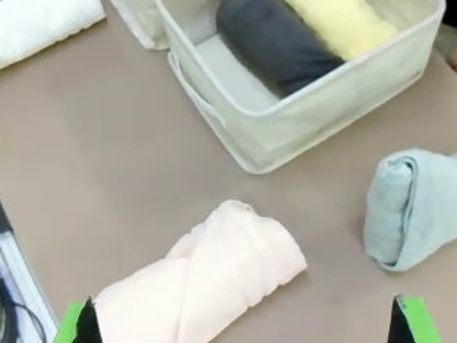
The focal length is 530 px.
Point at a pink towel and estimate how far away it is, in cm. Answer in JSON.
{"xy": [160, 314], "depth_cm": 49.2}
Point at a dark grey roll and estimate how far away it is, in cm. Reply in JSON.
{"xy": [258, 25], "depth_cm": 62.7}
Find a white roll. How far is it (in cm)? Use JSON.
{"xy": [60, 6], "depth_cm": 66.6}
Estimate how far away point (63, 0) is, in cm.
66.6
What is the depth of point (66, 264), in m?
0.590
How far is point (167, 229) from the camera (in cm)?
60.6
